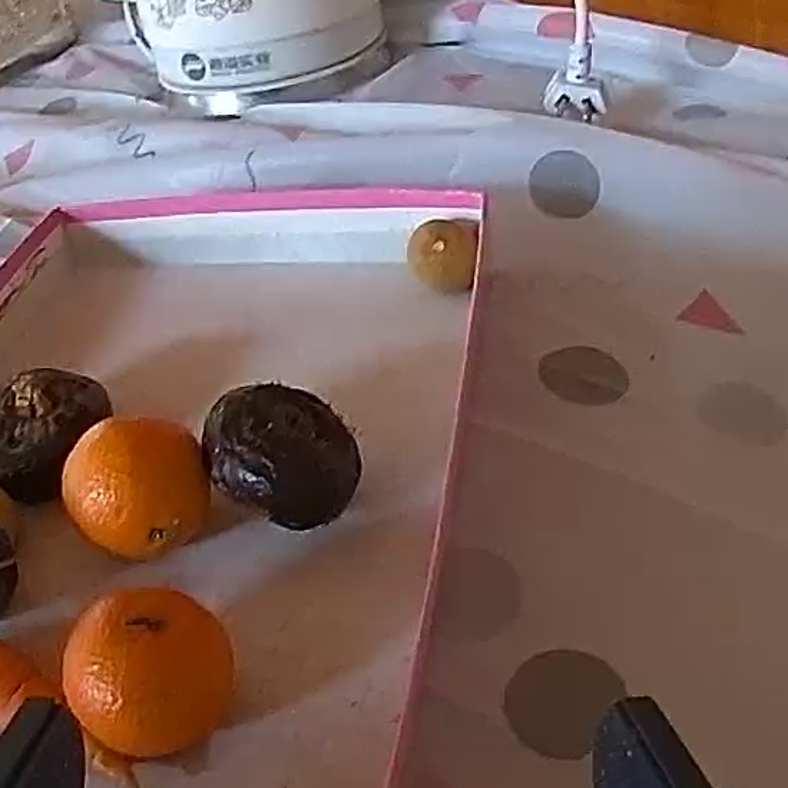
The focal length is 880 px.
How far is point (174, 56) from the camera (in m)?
0.476
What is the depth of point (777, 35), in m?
0.411
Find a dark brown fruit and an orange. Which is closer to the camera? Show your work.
Dark brown fruit: at (280, 447), depth ≈ 22.9 cm
Orange: at (143, 661), depth ≈ 18.1 cm
Comparison: 18.1 < 22.9
Closer to the camera: orange
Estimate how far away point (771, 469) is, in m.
0.247
